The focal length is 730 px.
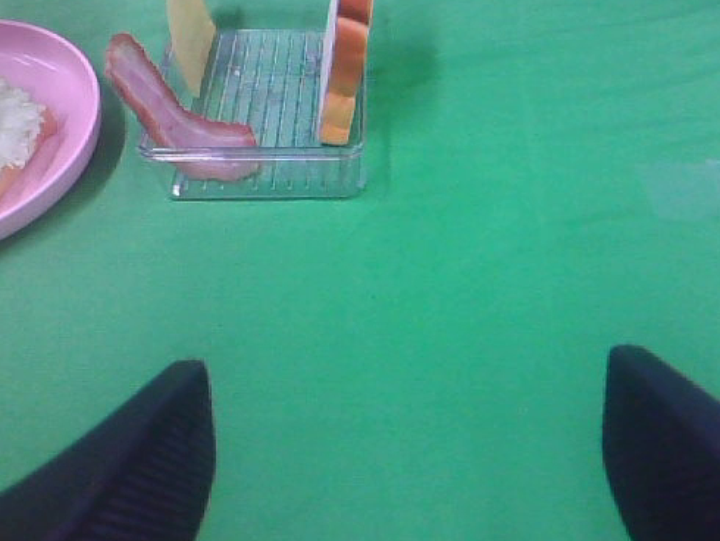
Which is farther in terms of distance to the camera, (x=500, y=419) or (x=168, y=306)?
(x=168, y=306)

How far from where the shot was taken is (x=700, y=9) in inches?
22.17

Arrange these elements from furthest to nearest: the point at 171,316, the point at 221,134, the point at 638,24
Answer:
the point at 638,24
the point at 221,134
the point at 171,316

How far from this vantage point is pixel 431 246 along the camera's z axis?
0.440 m

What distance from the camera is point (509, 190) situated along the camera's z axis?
0.463m

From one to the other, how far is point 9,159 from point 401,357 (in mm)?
271

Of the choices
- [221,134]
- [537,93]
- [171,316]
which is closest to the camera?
[171,316]

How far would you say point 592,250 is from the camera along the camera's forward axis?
43.3 cm

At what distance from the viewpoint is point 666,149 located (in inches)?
18.83

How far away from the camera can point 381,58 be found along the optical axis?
0.543 metres

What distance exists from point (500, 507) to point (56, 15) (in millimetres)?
494

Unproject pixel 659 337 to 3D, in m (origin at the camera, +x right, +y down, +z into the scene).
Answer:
(0.163, 0.036, 0.398)

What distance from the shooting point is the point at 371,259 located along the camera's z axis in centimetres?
43.7

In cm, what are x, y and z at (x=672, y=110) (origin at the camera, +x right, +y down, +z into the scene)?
(21.8, -11.1, 49.9)

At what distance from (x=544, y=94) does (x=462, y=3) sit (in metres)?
0.122

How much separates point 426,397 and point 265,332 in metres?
0.096

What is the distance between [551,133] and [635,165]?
5.9 centimetres

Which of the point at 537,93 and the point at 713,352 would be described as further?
the point at 537,93

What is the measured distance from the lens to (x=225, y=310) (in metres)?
0.420

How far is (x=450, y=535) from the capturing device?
34.6 centimetres

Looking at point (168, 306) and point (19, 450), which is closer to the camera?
point (19, 450)

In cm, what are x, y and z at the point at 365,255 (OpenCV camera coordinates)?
(0.3, -0.9, 43.8)

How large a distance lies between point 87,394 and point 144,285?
0.068m
